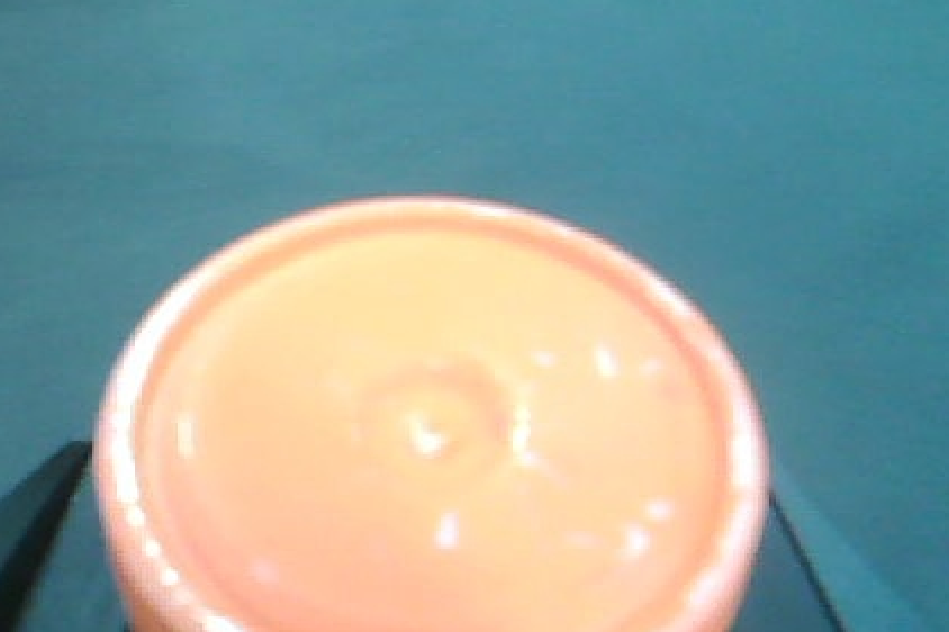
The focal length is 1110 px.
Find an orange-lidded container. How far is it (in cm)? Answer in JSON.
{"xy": [435, 462], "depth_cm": 8.3}
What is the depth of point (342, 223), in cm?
10.2
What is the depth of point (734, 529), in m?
0.078
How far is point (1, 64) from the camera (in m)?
0.681
